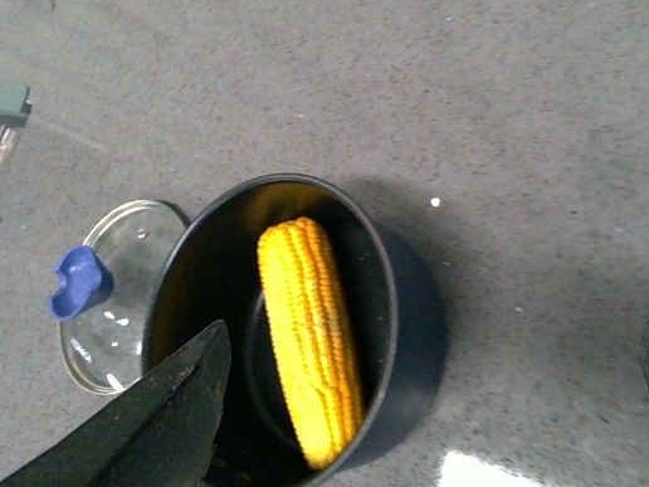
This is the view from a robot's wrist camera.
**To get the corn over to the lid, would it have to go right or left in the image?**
left

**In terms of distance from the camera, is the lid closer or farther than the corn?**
farther

